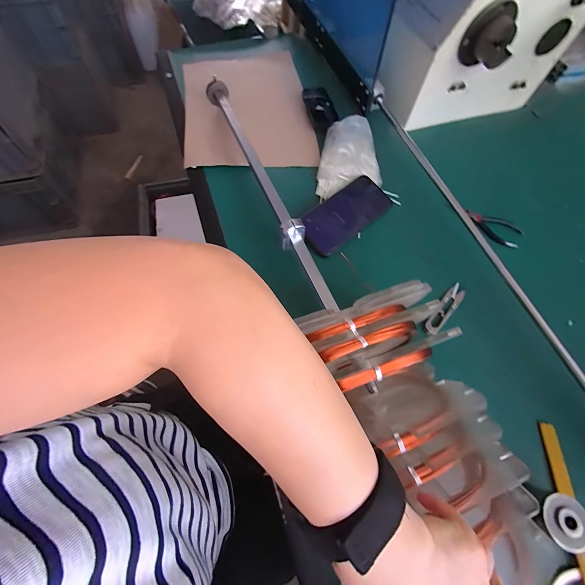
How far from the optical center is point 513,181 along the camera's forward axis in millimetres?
780

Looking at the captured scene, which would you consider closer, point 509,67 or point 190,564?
point 190,564

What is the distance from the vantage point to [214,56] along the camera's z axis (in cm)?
71.1

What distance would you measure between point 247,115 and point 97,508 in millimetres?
667

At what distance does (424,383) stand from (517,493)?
123 millimetres

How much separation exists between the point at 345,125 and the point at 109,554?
613 mm

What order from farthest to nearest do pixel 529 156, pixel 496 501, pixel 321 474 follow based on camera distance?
pixel 529 156
pixel 496 501
pixel 321 474

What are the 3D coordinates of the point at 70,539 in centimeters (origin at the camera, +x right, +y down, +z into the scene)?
(-11.8, 13.1, 15.6)

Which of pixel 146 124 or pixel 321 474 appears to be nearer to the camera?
pixel 321 474

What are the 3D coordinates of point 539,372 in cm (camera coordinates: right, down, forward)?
(38.7, 12.6, 46.1)

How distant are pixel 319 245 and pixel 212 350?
1.125ft

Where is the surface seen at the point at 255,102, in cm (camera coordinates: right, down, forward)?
(-7.9, -40.6, 62.7)

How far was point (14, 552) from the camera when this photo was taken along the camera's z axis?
0.138 metres

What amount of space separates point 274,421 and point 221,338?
5.0cm

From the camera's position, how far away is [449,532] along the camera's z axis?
193mm

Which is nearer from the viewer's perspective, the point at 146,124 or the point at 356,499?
the point at 356,499

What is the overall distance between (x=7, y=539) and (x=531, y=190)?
3.474ft

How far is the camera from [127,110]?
1.598 meters

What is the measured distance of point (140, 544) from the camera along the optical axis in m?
0.191

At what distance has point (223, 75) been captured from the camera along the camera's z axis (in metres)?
0.649

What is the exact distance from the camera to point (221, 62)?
69.6cm

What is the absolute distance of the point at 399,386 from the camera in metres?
0.347

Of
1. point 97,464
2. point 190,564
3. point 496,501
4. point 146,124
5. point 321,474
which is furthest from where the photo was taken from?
point 146,124
